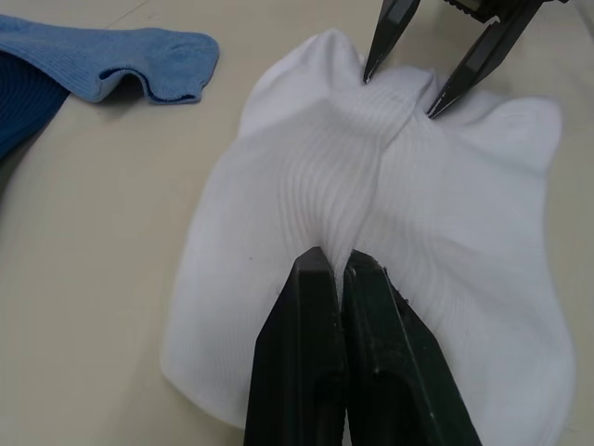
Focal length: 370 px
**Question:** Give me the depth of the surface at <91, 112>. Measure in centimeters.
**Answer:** 21.0 cm

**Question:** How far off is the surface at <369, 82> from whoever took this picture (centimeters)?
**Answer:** 18.1 cm

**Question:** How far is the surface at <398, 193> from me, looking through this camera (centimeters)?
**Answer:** 12.3 cm

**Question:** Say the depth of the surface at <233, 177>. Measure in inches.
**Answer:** 5.3 in

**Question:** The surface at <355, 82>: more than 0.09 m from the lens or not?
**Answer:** yep

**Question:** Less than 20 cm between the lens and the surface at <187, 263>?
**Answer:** yep

